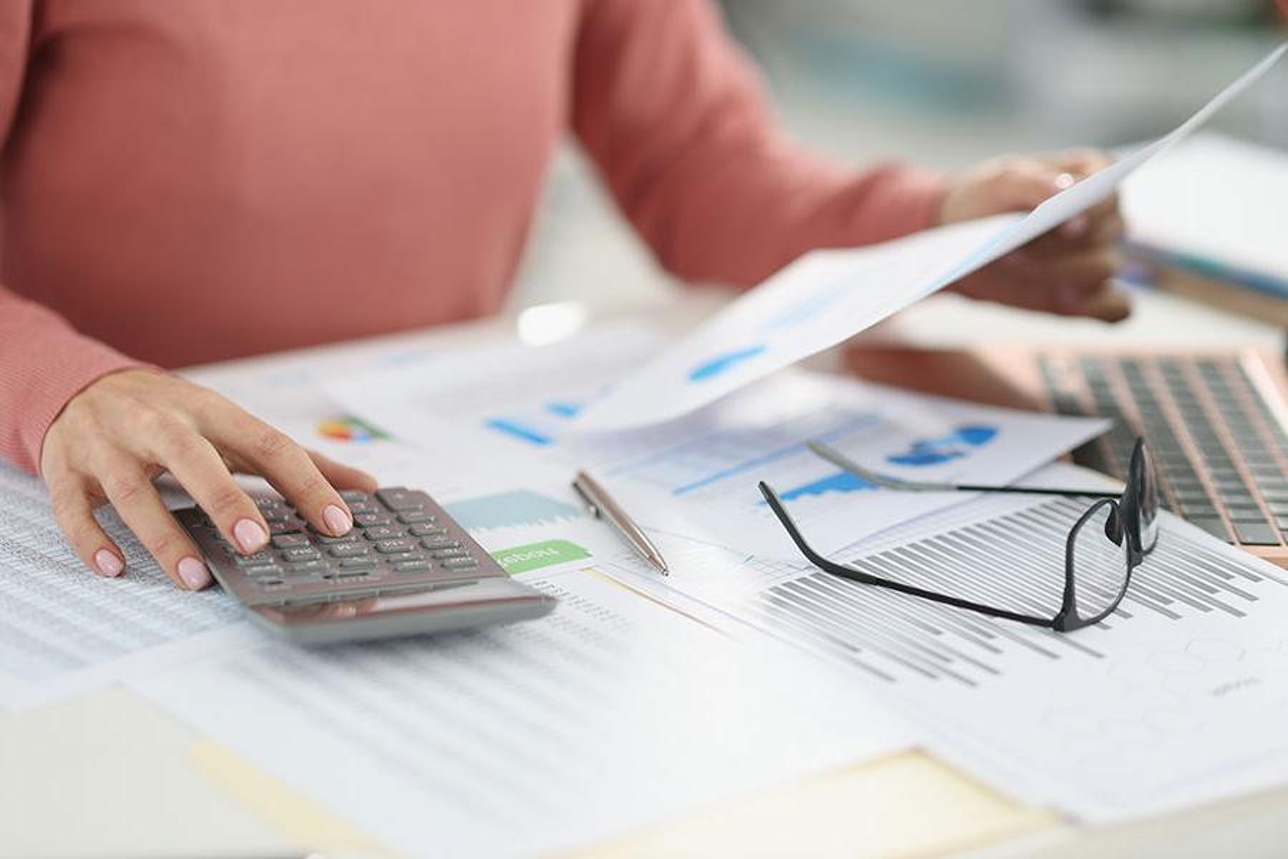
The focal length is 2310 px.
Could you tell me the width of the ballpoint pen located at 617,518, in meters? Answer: Something like 0.008 m.
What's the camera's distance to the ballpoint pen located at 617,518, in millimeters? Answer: 956 mm or so.
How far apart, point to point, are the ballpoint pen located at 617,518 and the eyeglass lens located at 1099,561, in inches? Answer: That's roughly 7.7 in.
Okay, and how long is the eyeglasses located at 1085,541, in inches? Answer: It comes to about 5.7 in.
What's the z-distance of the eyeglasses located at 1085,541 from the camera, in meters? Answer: Estimated at 0.937 m.
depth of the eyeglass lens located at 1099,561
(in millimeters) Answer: Roughly 917 mm.
